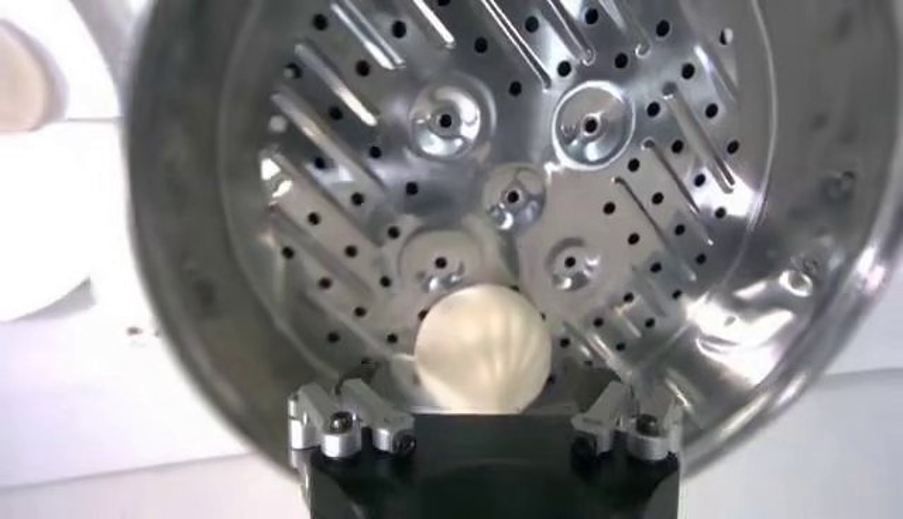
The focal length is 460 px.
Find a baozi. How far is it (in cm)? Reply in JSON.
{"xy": [481, 349], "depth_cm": 23.8}
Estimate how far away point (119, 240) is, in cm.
36.1
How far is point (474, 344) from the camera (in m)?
0.238
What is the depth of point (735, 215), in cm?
25.4
